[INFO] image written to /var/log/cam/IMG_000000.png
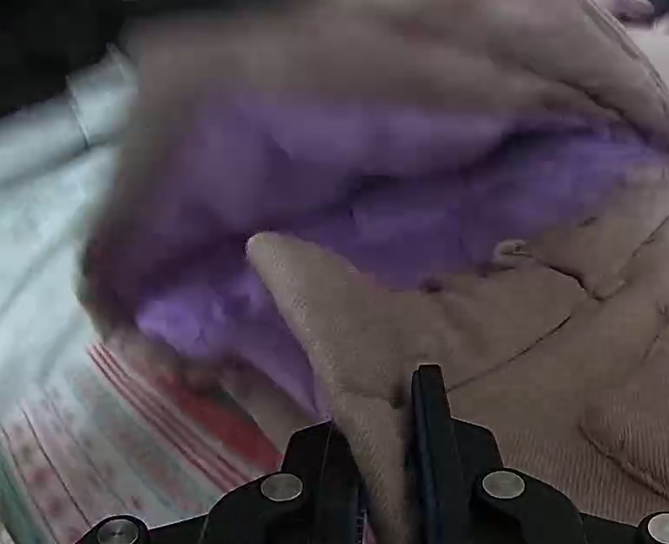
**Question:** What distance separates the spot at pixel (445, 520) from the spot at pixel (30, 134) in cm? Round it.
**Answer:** 69 cm

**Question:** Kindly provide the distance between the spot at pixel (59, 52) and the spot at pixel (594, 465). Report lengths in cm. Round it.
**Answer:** 18 cm

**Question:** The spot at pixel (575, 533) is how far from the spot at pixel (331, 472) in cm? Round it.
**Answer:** 4 cm

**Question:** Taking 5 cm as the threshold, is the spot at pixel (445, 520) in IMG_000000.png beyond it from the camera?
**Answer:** yes

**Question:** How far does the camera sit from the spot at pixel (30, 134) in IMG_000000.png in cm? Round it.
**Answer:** 59 cm

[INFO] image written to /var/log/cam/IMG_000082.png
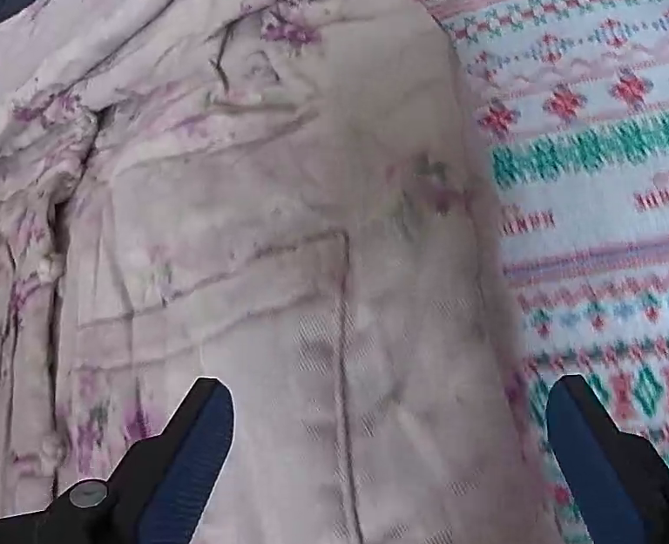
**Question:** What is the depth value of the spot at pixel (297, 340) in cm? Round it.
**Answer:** 16 cm

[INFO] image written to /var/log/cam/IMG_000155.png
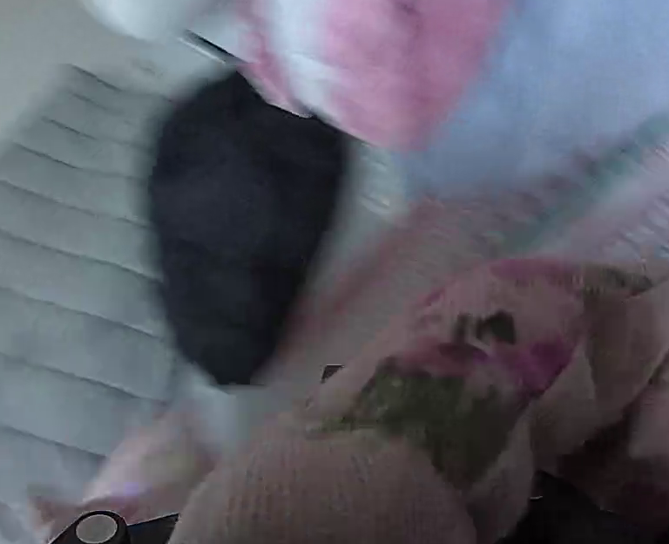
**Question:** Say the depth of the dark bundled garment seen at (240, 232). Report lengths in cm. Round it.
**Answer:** 64 cm

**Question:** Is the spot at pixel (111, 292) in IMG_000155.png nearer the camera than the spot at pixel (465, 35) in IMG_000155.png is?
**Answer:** no

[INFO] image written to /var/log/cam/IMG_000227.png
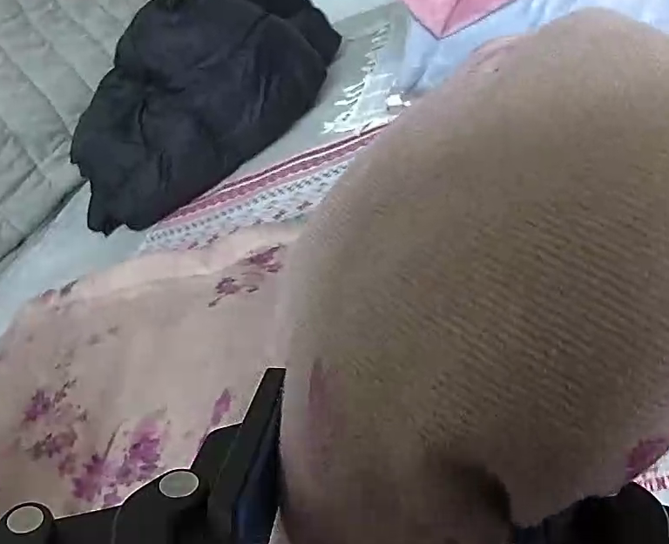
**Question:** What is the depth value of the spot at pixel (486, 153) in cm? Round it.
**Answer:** 6 cm

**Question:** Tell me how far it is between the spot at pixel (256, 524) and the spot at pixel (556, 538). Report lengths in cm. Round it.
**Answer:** 5 cm

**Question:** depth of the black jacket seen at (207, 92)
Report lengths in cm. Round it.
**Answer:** 60 cm

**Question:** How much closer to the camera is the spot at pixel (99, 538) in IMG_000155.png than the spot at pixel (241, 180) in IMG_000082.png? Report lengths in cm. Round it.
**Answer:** 14 cm

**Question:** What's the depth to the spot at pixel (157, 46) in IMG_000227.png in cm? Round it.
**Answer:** 61 cm

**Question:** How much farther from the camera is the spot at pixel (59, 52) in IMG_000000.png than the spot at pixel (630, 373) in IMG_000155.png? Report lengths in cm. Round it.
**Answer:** 3 cm

